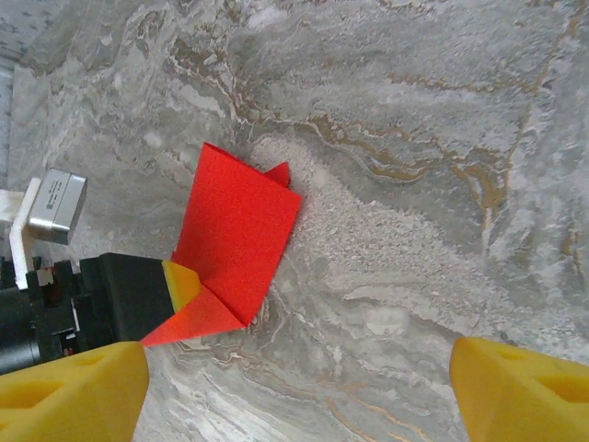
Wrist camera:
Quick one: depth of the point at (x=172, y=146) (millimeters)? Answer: ~323 millimeters.
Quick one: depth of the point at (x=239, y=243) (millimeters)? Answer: ~253 millimeters.
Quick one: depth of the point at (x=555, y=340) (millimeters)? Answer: ~148 millimeters.
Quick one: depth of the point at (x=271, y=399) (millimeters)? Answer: ~235 millimeters.
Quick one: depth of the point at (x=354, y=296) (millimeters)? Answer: ~205 millimeters.
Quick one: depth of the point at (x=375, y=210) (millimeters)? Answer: ~202 millimeters.
